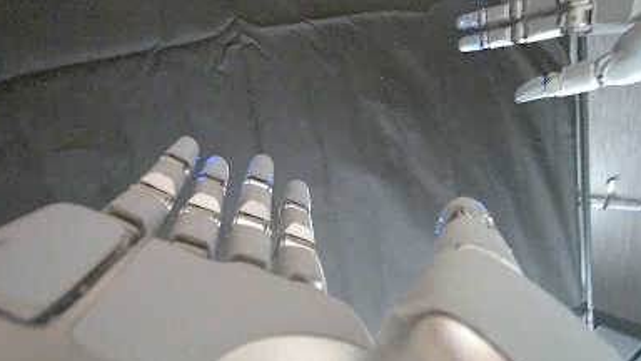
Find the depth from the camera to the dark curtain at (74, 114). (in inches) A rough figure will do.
Roughly 18 inches.
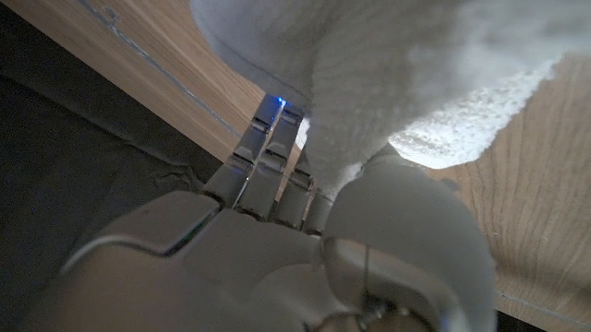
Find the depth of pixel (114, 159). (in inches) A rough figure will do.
Roughly 17 inches.
